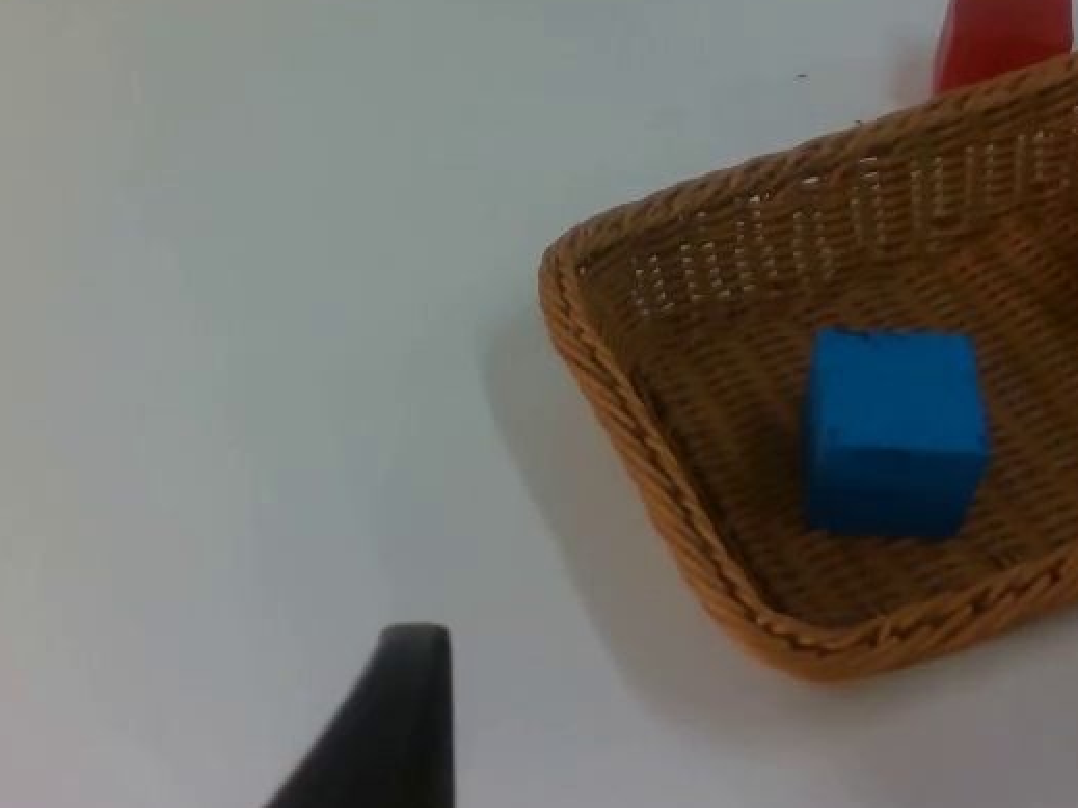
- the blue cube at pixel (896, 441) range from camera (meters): 0.40
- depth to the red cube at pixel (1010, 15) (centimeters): 55
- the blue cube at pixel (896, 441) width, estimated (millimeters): 57
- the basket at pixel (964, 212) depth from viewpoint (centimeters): 51
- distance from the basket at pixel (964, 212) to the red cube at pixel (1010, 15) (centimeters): 10
